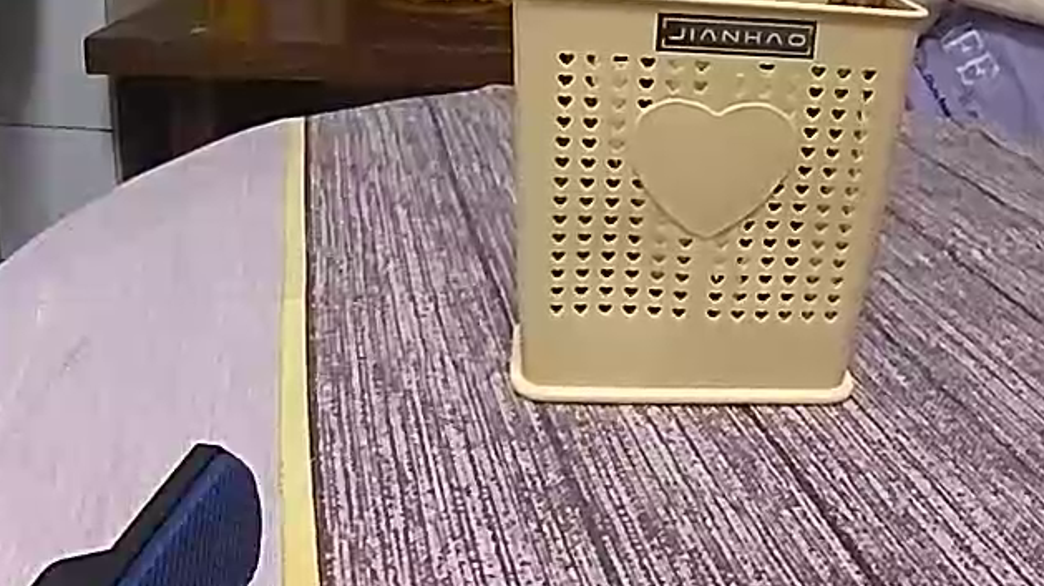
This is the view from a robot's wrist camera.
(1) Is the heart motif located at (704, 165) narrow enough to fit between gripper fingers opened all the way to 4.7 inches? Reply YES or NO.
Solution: YES
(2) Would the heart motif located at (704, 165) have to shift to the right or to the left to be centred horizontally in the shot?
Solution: left
